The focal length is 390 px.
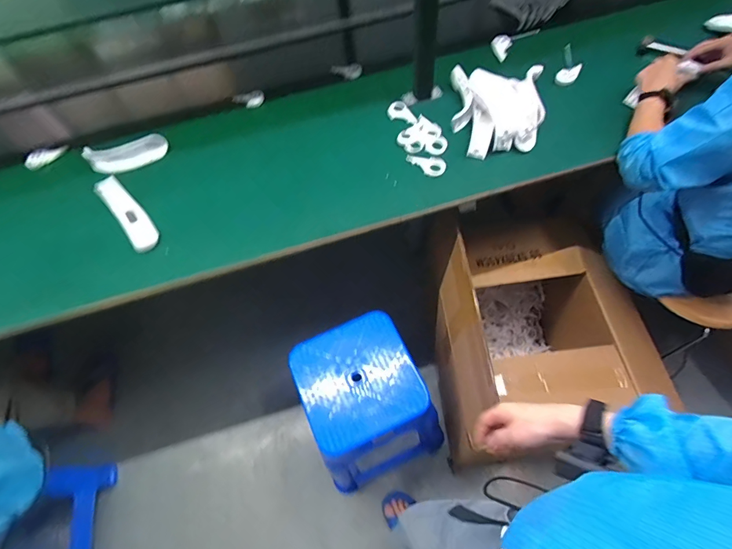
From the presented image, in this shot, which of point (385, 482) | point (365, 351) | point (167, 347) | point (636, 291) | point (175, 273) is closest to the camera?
point (175, 273)

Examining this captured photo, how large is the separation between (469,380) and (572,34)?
40.01 inches

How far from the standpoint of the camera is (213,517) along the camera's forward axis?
1315 mm

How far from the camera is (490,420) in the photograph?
56.5 centimetres

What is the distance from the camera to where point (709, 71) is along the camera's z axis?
1051 millimetres

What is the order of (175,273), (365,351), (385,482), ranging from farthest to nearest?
(385,482), (365,351), (175,273)

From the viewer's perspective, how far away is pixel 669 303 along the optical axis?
1071 millimetres

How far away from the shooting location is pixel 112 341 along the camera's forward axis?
55.03 inches

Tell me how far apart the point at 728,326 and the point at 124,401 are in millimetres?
1886

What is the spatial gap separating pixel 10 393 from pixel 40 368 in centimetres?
18.5

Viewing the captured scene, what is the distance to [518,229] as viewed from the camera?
54.39 inches

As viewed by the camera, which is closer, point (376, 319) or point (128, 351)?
point (376, 319)

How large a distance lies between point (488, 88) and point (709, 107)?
46.2 centimetres

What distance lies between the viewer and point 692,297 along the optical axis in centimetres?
104.8

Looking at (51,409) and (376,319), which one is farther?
(51,409)

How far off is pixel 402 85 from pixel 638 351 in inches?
40.84

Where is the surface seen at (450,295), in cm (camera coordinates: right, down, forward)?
(22.2, 5.6, 103.7)

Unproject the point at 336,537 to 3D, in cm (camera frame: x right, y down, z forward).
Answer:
(-9.1, 80.6, 120.6)

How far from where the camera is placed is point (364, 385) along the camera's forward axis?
3.257ft

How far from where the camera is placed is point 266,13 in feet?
7.647

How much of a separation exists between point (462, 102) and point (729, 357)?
129.5cm

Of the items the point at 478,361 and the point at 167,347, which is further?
the point at 167,347

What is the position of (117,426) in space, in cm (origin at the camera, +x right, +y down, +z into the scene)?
(-87.6, 53.7, 139.1)
